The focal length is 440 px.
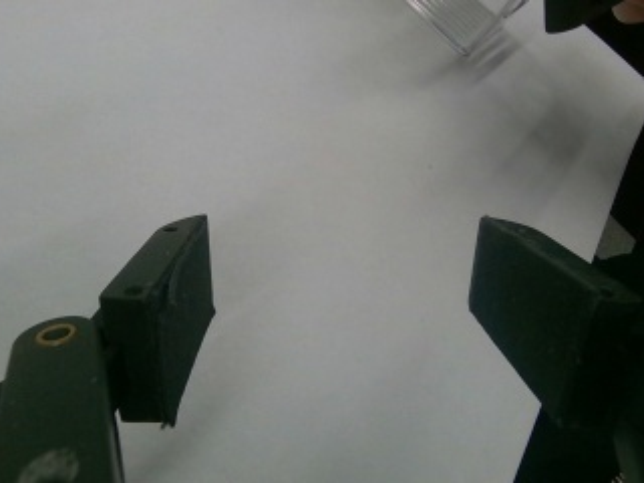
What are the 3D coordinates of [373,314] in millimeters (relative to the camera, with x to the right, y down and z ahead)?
(22, 32, 191)

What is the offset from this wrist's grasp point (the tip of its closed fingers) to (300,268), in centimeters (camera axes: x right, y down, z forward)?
(-1.3, 0.5, 7.2)

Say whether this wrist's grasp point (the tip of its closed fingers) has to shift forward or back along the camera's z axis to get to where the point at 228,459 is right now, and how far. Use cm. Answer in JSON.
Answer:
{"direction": "forward", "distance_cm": 2.7}

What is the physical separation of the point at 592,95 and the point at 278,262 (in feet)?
1.180

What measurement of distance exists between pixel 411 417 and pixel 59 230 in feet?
0.496

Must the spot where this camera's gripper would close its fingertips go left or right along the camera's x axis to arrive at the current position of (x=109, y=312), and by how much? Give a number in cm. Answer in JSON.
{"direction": "left", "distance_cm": 3.8}

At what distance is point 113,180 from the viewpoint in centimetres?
16.6

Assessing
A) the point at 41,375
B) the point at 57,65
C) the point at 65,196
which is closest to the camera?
the point at 41,375

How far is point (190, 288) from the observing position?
0.287ft

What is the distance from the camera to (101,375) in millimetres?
59

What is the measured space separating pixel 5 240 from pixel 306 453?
126 millimetres

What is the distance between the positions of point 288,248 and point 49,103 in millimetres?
114

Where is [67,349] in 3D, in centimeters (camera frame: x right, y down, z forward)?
(-3.9, 1.6, 6.4)

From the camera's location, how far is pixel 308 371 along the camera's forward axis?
0.166 meters

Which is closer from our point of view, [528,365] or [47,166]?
[528,365]

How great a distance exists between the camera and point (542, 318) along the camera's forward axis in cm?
8.5

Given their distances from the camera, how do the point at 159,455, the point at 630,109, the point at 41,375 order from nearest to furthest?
the point at 41,375 < the point at 159,455 < the point at 630,109

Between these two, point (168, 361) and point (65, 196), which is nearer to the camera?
point (168, 361)

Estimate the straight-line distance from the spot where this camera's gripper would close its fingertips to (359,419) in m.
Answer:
0.082

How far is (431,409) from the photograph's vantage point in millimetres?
182

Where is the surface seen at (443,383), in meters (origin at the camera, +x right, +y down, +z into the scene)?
(0.052, 0.061, 0.190)

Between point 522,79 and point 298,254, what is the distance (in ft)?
0.891

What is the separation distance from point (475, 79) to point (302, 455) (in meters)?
0.284

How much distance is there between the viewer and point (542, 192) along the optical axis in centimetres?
29.2

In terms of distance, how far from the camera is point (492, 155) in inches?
11.30

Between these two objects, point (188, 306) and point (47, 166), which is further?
point (47, 166)

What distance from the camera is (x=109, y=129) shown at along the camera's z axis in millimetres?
175
